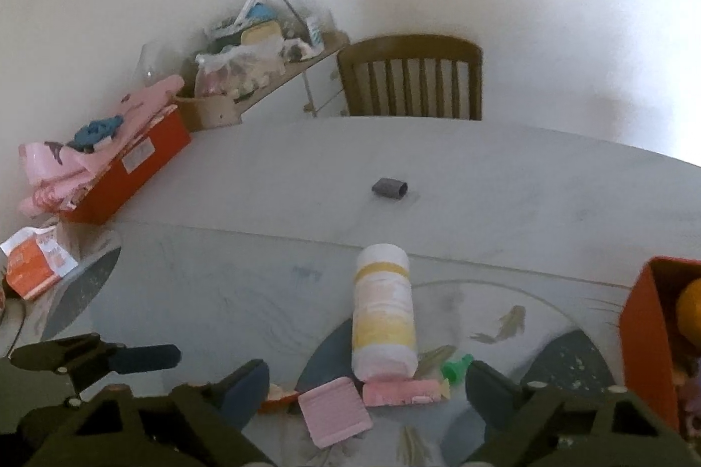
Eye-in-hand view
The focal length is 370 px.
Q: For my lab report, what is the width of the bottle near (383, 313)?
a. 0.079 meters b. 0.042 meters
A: b.
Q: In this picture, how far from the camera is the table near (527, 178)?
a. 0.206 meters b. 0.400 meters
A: b.
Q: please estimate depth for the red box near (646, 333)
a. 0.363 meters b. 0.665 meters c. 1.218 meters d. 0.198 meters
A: d.
